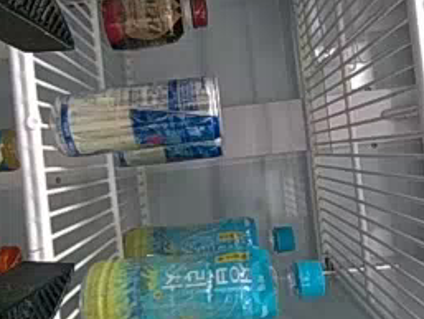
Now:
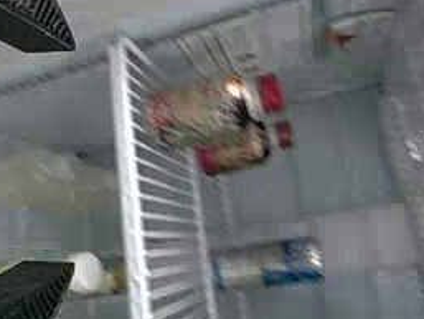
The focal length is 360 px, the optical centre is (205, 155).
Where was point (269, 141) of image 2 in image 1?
[183, 15]
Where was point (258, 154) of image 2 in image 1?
[168, 27]
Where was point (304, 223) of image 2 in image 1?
hidden
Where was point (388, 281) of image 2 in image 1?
[277, 169]
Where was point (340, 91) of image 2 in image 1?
out of view
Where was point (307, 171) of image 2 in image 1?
[217, 62]
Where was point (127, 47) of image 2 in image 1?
out of view
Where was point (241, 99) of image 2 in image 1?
out of view
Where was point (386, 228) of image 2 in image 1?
[282, 121]
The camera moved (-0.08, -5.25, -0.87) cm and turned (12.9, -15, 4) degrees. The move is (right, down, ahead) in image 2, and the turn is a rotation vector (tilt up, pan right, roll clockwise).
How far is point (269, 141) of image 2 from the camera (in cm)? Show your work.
Match in image 1: (183, 15)
Lens distortion: small
Without the rotation = (183, 15) rotated by (-12.9, 15, -4) degrees = (270, 100)
Disparity in y = 100 - 141 = -41 px
Pixels from centre = 100 - 155 = -55 px
Depth = (focal length × move down - pixels from centre × move ahead) / disparity = (360 × (-5.25) - (-55) × (-0.87)) / (-41) = (-1890 - 47.85) / (-41) = -1937.85 / (-41) = 47.3 cm
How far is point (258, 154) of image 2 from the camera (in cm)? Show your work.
Match in image 1: (168, 27)
Lens distortion: small
Without the rotation = (168, 27) rotated by (-12.9, 15, -4) degrees = (257, 112)
Disparity in y = 112 - 154 = -42 px
Pixels from centre = 112 - 155 = -43 px
Depth = (focal length × move down - pixels from centre × move ahead) / disparity = (360 × (-5.25) - (-43) × (-0.87)) / (-42) = (-1890 - 37.41) / (-42) = -1927.41 / (-42) = 45.9 cm
